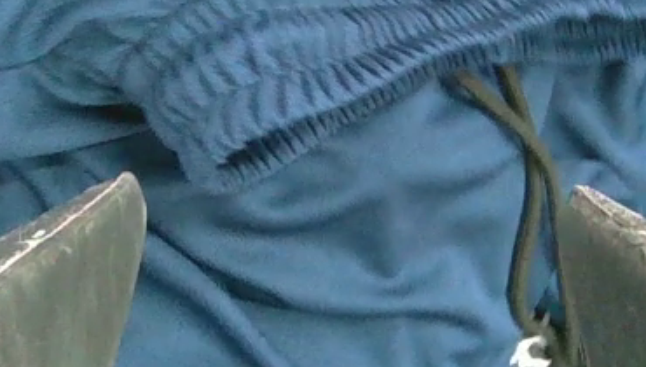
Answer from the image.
Check whether the distance from the camera to point (x=364, y=297) is below 20 centimetres. Reply YES or NO.
NO
between point (x=421, y=128) and point (x=545, y=252) which is further from camera
point (x=545, y=252)
Depth reading at point (x=233, y=308)? In centimeters, please. Roughly is fine. Just the number.
27
How much distance separates the camera from point (x=376, y=137)? In centimeters, please. Roughly is fine. Just the number.
27
